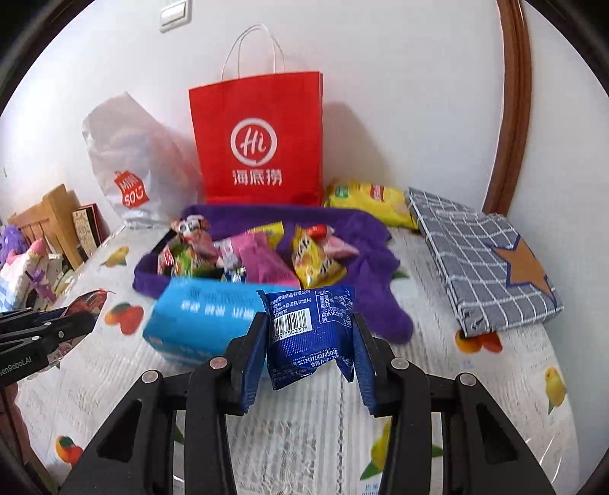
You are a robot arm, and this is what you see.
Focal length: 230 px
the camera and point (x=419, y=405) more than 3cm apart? yes
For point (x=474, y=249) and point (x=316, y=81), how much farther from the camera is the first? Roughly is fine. Around 7cm, I think.
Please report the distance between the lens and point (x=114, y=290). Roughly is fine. About 29cm.
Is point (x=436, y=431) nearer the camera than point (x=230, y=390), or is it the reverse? Point (x=230, y=390) is in front.
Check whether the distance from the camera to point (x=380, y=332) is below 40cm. yes
